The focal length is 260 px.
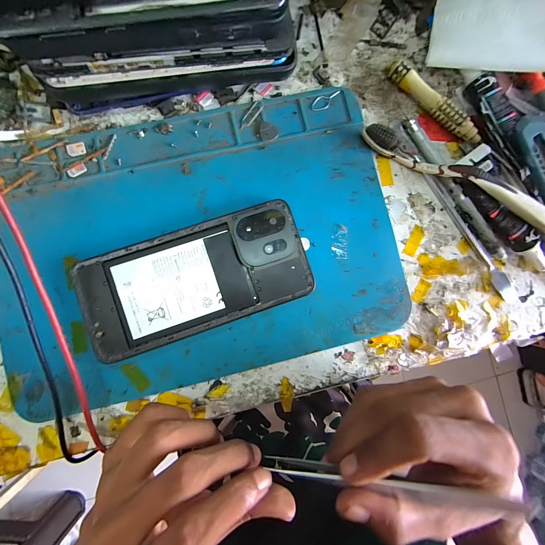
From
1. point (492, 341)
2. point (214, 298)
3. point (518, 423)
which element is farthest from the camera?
point (518, 423)

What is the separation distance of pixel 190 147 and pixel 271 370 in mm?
181

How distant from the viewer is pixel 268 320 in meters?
0.194

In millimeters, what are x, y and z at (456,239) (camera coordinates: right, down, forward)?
(149, -27, 208)

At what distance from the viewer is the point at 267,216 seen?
7.42 inches

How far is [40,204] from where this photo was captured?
0.188 m

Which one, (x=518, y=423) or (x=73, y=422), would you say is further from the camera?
(x=518, y=423)

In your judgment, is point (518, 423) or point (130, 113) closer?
point (130, 113)

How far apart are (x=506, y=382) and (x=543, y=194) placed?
1293 mm

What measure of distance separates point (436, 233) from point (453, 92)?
0.121 m

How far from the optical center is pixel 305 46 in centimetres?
20.7

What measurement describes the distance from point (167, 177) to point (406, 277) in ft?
0.659

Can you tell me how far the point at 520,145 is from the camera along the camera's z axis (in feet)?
0.637

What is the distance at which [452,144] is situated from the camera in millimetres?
213

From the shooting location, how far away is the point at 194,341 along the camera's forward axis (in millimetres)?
189

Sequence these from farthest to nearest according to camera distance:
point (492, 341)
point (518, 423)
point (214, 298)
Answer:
point (518, 423)
point (492, 341)
point (214, 298)

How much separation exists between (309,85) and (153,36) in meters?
0.117

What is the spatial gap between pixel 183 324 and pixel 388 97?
0.796 ft

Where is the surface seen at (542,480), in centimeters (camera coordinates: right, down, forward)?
(104.5, 80.4, 99.4)

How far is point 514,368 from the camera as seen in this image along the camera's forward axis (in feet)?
3.580

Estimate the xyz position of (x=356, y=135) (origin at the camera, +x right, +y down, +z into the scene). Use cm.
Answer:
(6.7, -10.9, 20.5)

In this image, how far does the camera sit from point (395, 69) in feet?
0.658
